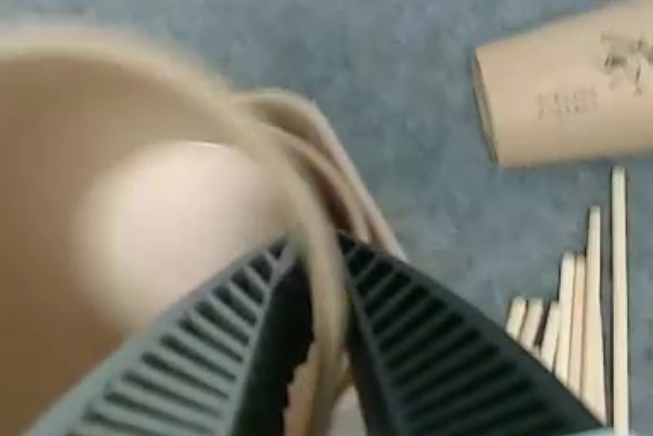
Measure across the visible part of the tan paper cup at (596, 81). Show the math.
Actual size: about 4.9 cm
Edge pixels: (583, 13), (611, 154)
Size in the image = sqrt((611 - 583)^2 + (154 - 13)^2) = 144 px
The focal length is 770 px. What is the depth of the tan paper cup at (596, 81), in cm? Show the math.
Distance from the camera = focal length * actual size / size in the image = 770 * 4.9 / 144 = 26.2 cm
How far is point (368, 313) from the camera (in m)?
0.107
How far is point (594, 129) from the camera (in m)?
0.257
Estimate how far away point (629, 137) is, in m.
0.259
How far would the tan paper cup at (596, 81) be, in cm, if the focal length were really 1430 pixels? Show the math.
Distance from the camera = focal length * actual size / size in the image = 1430 * 4.9 / 144 = 48.7 cm
